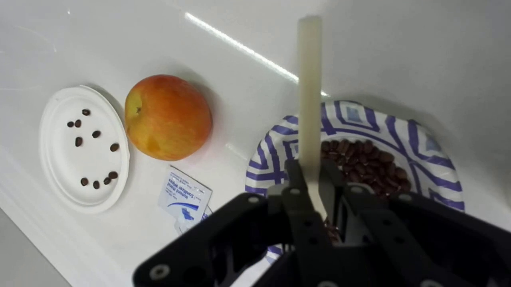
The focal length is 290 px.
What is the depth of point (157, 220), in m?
0.332
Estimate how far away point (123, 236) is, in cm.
35.8
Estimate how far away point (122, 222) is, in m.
0.356
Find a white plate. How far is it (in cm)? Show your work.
Location: (72, 162)
Edge pixels: (72, 87), (95, 212)
Apparent span = √((95 − 72)² + (212 − 87)²) = 127 px
Real span ≈ 15.5 cm
Distance = focal length × real span ÷ apparent span = 290 × 15.5 ÷ 127 = 35.4 cm
